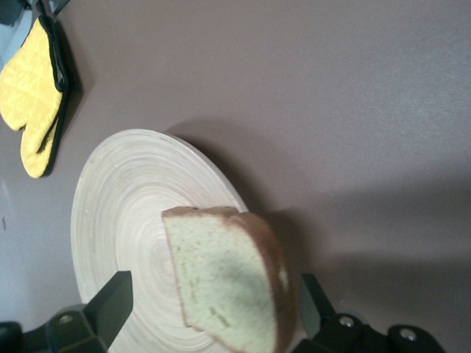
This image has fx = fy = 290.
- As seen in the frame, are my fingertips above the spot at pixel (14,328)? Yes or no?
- Yes.
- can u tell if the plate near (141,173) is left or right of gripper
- Left.
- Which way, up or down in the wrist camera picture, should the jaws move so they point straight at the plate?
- Up.
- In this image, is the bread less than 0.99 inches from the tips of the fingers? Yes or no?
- No.
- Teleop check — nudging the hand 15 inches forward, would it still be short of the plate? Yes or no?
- No.
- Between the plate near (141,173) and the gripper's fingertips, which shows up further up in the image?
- The plate near (141,173).
